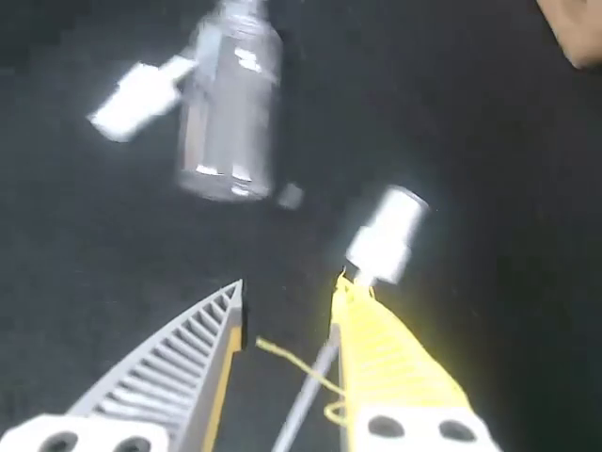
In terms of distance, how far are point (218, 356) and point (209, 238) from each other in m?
0.14

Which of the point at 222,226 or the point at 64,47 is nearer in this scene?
the point at 222,226

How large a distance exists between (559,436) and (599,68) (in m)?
0.19

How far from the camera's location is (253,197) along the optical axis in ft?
0.79

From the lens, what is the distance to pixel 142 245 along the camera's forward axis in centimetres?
24.2

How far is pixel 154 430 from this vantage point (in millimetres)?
70

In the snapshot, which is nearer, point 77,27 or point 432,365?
point 432,365

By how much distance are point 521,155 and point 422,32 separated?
0.301 feet

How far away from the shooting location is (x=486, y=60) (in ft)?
0.79

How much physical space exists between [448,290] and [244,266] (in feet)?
0.34

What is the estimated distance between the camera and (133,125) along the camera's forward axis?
264 mm

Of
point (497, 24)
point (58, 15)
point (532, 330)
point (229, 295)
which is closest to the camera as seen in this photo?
point (229, 295)

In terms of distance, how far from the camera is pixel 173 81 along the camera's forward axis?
0.27 meters

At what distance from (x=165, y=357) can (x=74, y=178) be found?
205 millimetres

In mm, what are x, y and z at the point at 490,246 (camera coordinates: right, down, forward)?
(99, 13, 213)

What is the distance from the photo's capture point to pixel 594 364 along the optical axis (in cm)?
19.4

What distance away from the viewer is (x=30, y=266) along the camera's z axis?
25.0 centimetres

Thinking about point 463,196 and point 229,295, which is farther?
point 463,196

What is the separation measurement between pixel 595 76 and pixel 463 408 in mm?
228

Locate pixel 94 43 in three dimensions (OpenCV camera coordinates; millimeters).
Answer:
(-131, -117, 286)

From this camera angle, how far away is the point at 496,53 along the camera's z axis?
0.793 feet

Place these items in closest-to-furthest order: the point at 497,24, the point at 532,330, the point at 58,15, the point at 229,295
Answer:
the point at 229,295, the point at 532,330, the point at 497,24, the point at 58,15

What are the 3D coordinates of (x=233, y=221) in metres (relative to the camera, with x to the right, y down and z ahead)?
(-0.032, 0.001, 0.238)
